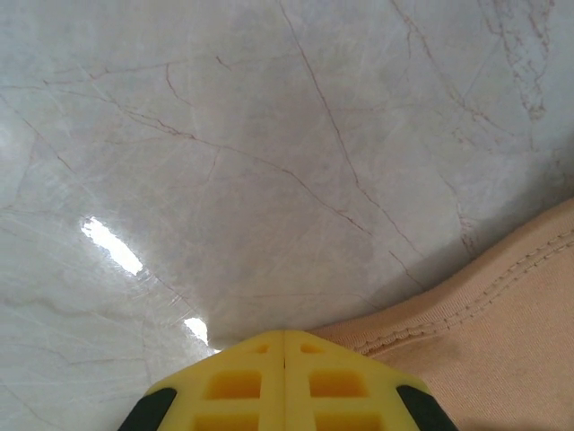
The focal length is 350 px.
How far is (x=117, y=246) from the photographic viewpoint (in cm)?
8.3

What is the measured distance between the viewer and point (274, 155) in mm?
77

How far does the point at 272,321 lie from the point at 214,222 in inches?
1.20

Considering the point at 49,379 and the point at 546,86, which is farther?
the point at 49,379

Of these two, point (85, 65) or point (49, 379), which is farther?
point (49, 379)

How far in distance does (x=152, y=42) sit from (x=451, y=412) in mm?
122

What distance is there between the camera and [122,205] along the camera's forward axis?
0.080 metres

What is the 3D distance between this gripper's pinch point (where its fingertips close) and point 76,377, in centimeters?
5.8

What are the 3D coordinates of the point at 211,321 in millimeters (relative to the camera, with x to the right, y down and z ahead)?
(-18, 27, 91)

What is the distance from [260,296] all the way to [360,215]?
0.032 m

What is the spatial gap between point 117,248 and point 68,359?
0.122ft

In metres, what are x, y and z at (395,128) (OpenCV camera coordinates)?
(0.025, -0.019, 0.076)

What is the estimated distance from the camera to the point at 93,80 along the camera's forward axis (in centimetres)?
7.1

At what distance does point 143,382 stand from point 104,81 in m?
0.078

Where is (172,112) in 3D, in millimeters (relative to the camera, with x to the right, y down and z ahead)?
(-23, -22, 74)

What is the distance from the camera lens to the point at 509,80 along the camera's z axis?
7.4cm

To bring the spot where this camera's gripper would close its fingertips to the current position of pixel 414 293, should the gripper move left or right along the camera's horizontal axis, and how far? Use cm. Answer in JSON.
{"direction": "right", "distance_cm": 3.3}

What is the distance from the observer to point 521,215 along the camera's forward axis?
8.4 cm

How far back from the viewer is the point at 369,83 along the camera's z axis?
0.073 metres

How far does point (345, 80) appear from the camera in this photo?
0.073 metres

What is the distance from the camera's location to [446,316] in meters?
0.087

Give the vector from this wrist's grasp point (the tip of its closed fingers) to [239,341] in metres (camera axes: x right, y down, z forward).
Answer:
(-0.012, -0.002, 0.000)

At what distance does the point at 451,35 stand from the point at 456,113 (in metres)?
0.016

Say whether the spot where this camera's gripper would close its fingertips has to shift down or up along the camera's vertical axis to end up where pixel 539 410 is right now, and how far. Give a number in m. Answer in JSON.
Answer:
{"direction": "down", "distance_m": 0.022}

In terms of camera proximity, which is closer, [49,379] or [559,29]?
[559,29]
